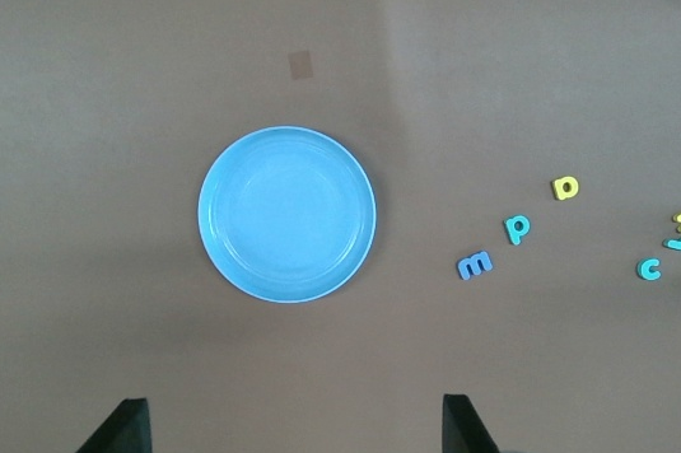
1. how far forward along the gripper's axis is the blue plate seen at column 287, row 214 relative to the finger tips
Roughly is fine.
40 centimeters forward.
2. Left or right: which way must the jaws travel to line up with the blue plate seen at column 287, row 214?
Going by the photo, left.
